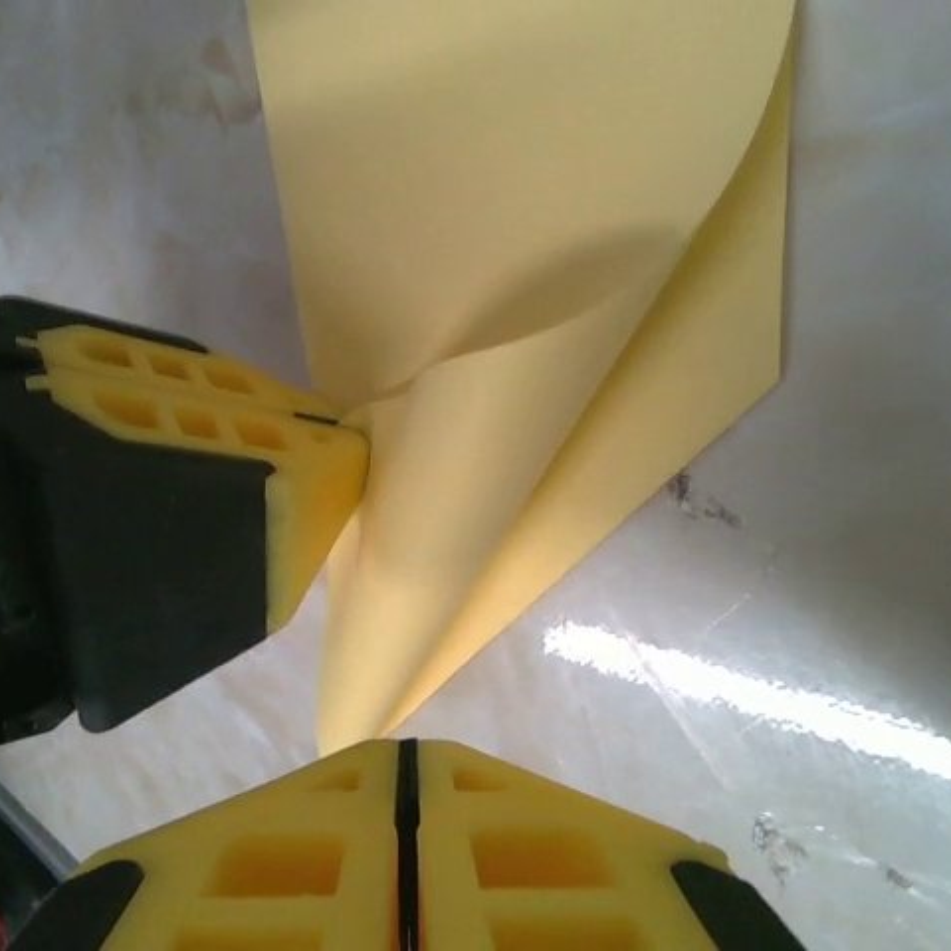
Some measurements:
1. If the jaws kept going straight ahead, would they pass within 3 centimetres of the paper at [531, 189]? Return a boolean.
false
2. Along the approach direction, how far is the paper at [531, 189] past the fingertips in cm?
6.7 centimetres
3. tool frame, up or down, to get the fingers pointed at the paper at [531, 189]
up
